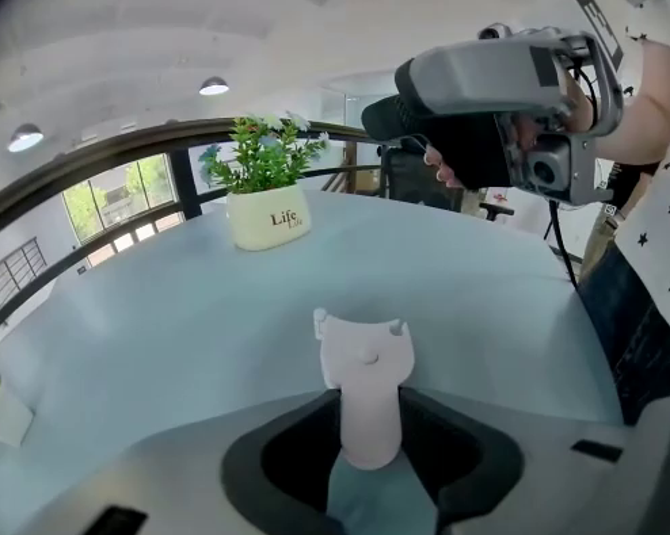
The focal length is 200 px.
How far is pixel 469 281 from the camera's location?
0.646 ft

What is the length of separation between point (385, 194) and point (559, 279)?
117.8 cm

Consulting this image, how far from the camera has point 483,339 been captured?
5.00 inches

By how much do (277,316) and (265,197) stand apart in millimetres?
173

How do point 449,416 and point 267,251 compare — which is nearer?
point 449,416

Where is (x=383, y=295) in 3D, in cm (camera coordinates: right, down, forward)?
(4.4, 2.6, 18.4)

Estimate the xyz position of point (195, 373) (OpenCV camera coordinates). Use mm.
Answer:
(-101, 70, 122)

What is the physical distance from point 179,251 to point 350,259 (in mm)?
294

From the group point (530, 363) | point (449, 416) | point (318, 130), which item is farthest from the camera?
point (318, 130)

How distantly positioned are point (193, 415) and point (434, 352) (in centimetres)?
16.3

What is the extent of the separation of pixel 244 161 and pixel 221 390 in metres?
0.26

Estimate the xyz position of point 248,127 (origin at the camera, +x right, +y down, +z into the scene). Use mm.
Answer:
(-112, -176, 234)

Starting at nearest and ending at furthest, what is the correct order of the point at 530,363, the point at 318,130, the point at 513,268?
the point at 530,363
the point at 513,268
the point at 318,130

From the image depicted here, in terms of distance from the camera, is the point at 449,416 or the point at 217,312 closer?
the point at 449,416

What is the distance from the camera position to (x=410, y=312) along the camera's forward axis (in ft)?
0.53

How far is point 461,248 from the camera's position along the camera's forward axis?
27.1 cm

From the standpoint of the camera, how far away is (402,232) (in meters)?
0.33

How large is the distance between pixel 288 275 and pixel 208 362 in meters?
0.12

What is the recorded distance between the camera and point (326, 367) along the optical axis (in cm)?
10.7

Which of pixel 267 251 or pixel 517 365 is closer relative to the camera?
pixel 517 365

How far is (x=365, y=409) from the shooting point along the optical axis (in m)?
0.09

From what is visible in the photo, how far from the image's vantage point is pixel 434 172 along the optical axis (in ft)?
3.55

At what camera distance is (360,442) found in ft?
0.25
